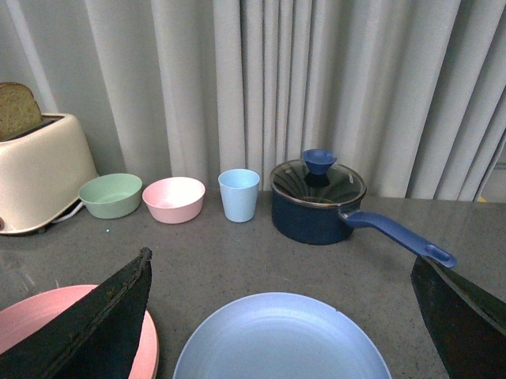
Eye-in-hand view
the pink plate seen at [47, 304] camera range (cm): 39.3
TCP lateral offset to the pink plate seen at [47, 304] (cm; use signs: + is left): 26.8
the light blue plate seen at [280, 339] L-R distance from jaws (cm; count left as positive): -2.4
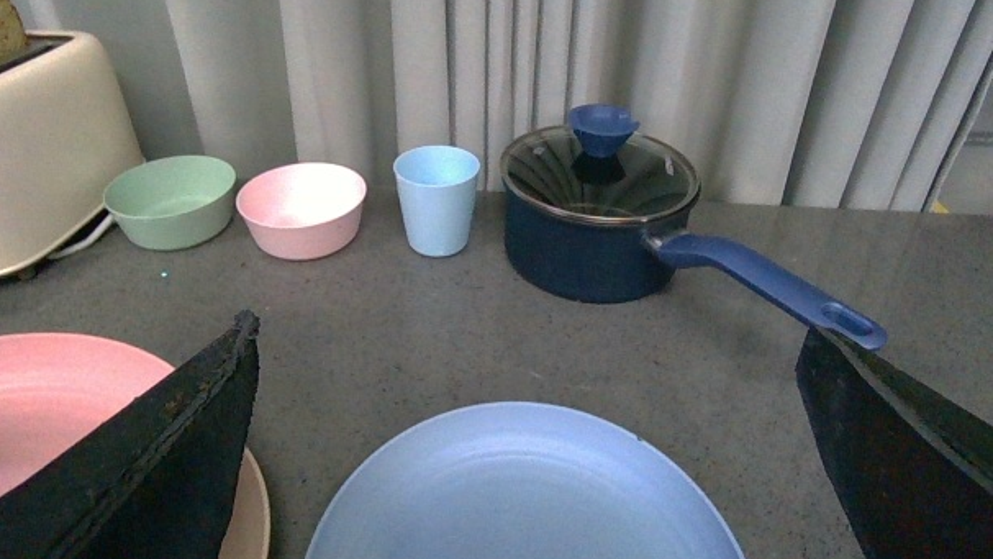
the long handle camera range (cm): 41.3
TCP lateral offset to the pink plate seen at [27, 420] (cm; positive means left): 28.5
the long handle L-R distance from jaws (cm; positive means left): -18.4
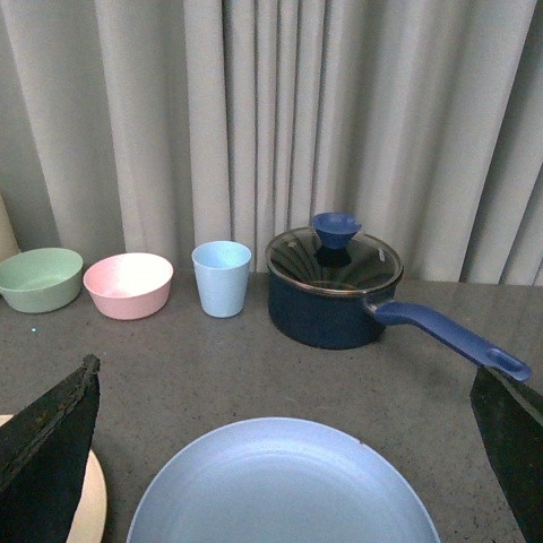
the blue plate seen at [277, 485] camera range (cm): 37.9
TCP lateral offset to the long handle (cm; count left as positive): -18.0
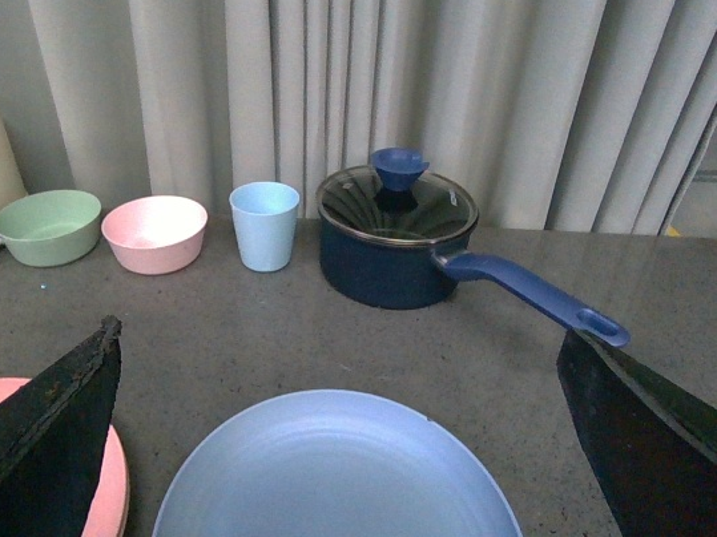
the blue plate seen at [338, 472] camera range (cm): 37.6
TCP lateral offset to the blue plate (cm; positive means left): -2.5
